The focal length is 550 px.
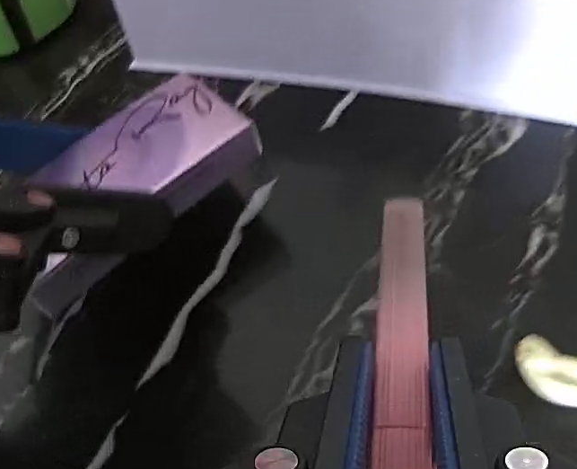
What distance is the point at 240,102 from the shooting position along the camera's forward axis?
0.245m

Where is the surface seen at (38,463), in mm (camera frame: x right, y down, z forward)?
(-86, 75, 160)

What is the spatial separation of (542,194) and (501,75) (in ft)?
0.174

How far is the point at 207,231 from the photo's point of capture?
204 mm

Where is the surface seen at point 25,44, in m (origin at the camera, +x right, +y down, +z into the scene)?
(-0.169, -0.113, 0.303)

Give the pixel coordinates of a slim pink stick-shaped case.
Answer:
(401, 278)

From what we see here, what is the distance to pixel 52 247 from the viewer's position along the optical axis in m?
0.130

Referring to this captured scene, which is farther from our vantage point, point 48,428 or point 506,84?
point 506,84

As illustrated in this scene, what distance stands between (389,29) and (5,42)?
241mm

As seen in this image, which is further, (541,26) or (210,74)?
(210,74)

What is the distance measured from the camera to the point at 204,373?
171 millimetres

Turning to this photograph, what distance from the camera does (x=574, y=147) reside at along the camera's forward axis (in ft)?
0.655

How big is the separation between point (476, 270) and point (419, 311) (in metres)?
0.057

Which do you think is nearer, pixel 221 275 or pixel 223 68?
pixel 221 275

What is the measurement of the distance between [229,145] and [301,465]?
0.114 m

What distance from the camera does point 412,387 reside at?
0.114 metres

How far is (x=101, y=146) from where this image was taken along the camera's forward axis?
0.184 meters

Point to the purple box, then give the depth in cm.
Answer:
[161, 143], 17.8 cm

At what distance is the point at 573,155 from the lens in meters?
0.197

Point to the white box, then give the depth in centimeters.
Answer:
(377,35), 21.1 centimeters
